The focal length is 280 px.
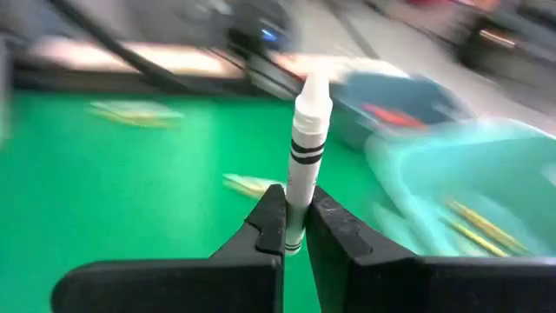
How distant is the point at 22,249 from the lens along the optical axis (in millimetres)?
274

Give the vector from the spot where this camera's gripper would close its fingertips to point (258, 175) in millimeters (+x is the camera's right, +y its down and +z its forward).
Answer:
(-36, 10, 280)

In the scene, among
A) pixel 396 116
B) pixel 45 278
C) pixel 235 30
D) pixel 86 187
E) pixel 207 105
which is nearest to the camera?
pixel 45 278

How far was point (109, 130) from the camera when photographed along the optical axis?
16.13 inches

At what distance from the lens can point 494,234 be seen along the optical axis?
36.1 cm

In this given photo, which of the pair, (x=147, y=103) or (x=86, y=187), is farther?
(x=147, y=103)

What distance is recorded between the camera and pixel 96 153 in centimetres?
37.5

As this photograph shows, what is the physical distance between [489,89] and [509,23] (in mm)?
650

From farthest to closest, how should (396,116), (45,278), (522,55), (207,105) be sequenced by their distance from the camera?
(522,55), (396,116), (207,105), (45,278)

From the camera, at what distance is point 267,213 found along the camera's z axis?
8.1 cm

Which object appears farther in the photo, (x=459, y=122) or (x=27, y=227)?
(x=459, y=122)

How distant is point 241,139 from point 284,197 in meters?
0.350

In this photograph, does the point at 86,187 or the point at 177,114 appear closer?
the point at 86,187

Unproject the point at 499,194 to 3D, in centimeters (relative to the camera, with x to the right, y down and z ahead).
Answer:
(31.8, 5.7, 39.8)

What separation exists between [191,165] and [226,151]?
55mm

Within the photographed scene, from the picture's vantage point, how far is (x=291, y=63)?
604mm

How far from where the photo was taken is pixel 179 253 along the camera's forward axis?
29.4 cm

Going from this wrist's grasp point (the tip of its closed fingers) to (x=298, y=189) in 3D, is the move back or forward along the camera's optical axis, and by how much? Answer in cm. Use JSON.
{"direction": "back", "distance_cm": 2.2}

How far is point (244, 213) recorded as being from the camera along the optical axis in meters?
0.342

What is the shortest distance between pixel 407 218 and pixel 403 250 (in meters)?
0.191

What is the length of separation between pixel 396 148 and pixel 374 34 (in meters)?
3.409

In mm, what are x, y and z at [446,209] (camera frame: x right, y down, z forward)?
(234, 77, 386)

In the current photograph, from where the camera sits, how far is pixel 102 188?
0.337 meters

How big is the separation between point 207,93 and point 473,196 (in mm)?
447

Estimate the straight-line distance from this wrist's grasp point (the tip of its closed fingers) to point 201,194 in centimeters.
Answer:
26.7

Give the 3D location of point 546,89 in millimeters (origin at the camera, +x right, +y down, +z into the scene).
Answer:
(2440, -588, 2537)

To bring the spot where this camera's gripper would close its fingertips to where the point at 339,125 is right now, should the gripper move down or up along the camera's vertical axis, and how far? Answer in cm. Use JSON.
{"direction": "up", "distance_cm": 6.4}
